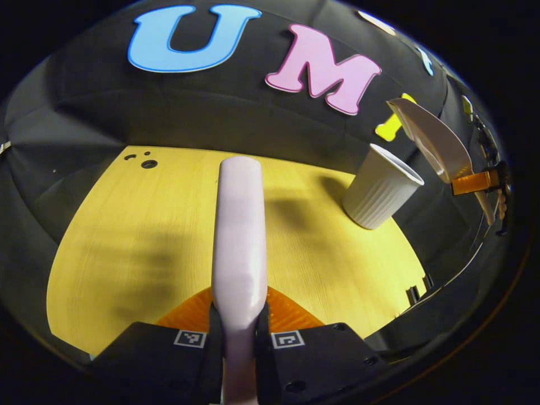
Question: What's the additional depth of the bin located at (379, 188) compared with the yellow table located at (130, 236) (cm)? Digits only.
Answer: 18

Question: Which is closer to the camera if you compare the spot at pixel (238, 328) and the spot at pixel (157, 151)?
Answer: spot at pixel (238, 328)

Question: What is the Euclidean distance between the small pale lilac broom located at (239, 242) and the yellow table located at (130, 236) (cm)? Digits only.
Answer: 29

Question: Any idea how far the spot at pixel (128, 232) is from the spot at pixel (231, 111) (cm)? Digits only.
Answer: 45

